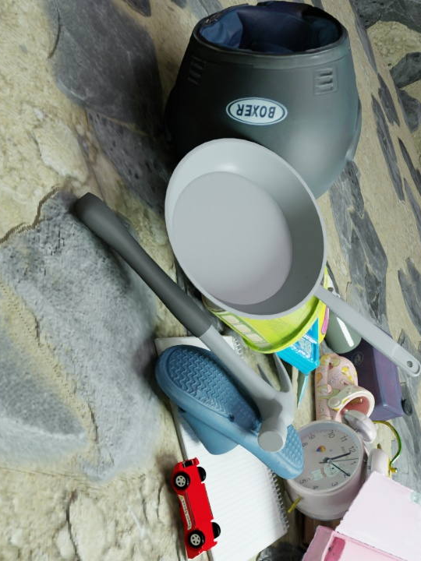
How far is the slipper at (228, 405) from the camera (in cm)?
75.7
